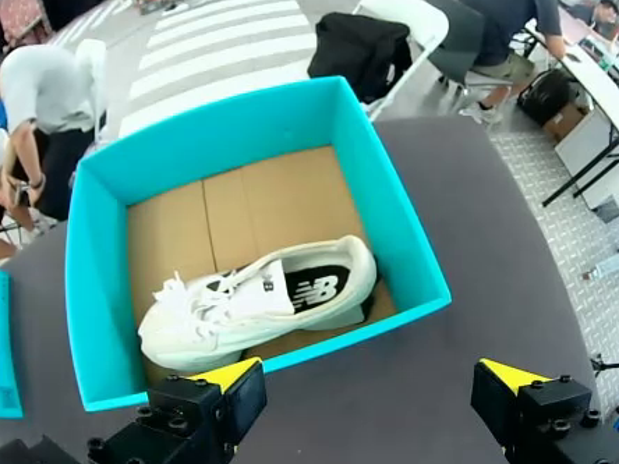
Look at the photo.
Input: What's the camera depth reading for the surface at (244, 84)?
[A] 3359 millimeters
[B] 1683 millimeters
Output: [B]
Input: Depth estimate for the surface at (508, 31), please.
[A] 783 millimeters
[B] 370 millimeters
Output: [A]
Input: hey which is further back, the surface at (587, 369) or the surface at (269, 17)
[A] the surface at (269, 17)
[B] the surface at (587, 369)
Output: [A]
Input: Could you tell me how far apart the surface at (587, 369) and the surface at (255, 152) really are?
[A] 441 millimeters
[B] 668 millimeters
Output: [B]
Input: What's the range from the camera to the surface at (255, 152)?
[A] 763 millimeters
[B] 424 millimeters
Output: [B]
